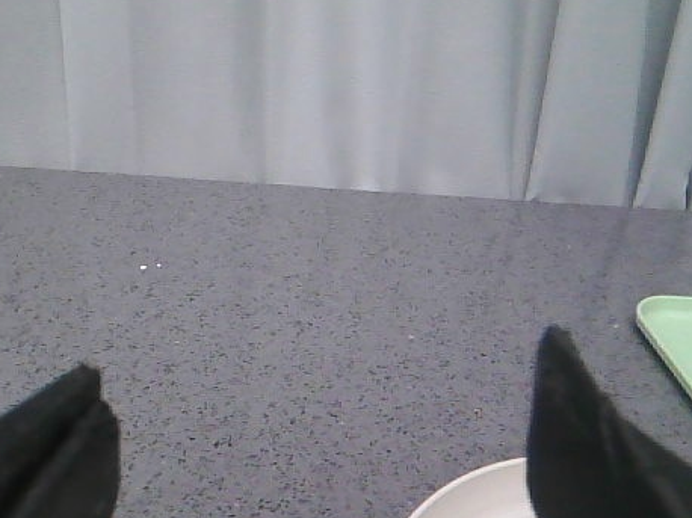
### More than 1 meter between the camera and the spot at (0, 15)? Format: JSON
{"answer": false}

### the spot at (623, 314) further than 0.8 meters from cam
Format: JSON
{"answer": false}

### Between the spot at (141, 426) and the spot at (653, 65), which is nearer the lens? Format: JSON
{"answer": "spot at (141, 426)"}

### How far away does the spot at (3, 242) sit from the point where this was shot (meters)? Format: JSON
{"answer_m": 0.573}

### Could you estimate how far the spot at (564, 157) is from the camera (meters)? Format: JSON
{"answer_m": 0.724}

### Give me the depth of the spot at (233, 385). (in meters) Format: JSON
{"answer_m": 0.440}

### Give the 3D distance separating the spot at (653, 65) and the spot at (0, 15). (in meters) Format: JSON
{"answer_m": 0.583}

